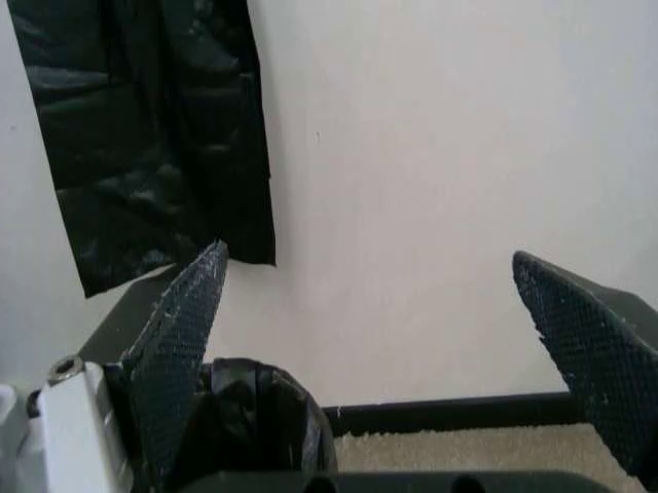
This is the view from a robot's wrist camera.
which nearer pixel <27, 179> vs pixel <589, 333>	pixel <589, 333>
pixel <147, 378> z-depth	2.8 inches
pixel <295, 125> camera range	20.0 inches
